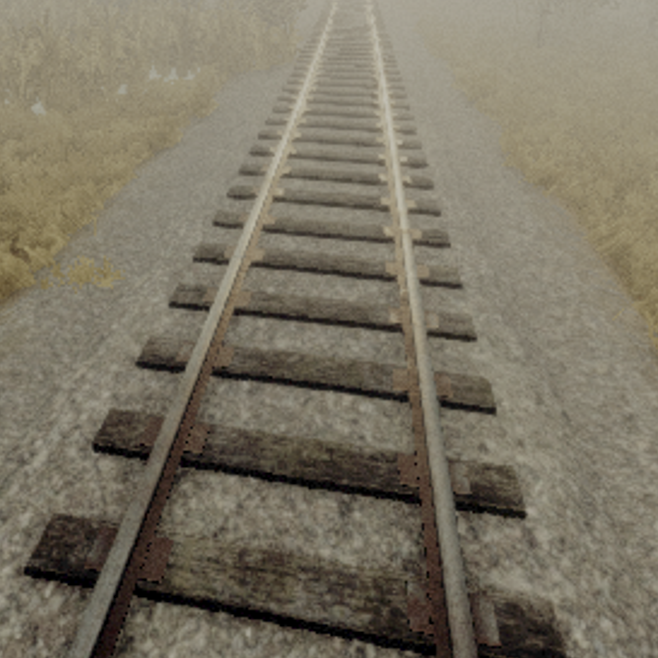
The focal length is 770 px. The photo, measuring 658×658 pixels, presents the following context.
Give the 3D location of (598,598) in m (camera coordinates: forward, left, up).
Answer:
(4.24, -1.25, -1.29)

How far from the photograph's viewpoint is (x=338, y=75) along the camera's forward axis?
57.6 feet

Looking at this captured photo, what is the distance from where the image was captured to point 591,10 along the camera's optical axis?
26.8 m

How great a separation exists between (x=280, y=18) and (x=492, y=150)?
1405 centimetres

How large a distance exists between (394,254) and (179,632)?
202 inches

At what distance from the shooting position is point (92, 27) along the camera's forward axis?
16843 millimetres

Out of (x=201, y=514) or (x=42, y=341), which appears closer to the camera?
(x=201, y=514)

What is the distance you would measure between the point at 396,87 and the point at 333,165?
650 centimetres

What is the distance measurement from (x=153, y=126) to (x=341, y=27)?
1671cm

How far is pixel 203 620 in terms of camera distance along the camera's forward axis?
3.66 meters

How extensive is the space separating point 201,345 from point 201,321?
0.87 metres

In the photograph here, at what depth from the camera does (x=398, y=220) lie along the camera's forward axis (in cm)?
834

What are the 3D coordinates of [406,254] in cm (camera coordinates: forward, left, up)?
(745, -66, 73)

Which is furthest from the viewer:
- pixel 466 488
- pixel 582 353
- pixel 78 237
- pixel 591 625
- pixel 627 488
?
pixel 78 237

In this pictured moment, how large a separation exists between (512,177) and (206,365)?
24.9ft

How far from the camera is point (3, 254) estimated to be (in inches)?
315

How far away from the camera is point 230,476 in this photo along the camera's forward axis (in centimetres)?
461

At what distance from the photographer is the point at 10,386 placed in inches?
212

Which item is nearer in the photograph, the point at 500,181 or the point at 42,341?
the point at 42,341

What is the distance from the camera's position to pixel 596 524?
4840 mm

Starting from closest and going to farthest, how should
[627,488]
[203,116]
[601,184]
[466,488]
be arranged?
[466,488] → [627,488] → [601,184] → [203,116]

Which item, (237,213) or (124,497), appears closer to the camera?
(124,497)

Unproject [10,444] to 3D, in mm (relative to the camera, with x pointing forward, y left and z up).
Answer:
(4795, 2077, -752)
